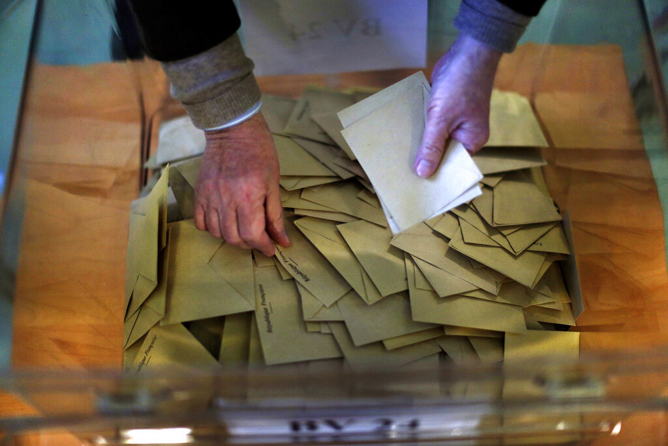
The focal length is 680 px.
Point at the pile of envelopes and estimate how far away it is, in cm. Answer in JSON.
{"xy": [357, 247], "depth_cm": 77.9}
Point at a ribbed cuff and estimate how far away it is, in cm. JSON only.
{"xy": [214, 83], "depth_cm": 69.2}
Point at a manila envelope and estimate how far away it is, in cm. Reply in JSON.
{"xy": [397, 160], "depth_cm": 69.7}
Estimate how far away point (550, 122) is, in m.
0.964
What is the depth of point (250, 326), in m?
0.766
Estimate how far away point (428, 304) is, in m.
0.752
